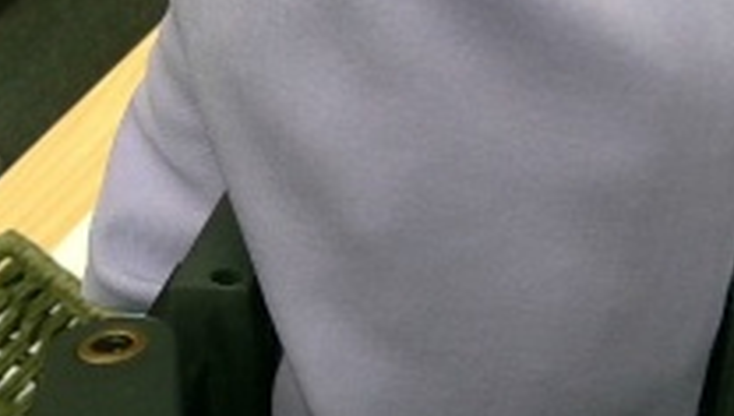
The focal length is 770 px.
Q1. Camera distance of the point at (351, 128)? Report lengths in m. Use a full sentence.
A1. Along the camera's viewing axis, the point at (351, 128) is 0.072 meters out.

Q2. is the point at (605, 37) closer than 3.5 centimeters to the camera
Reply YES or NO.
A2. NO

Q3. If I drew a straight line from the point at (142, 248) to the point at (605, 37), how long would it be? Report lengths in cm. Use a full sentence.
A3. In the real scene, the point at (142, 248) and the point at (605, 37) are separated by 7.9 centimeters, point to point.

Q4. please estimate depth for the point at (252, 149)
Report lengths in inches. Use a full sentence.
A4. From where the picture was taken, the point at (252, 149) is about 3.0 inches away.

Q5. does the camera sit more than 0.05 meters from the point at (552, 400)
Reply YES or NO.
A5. YES

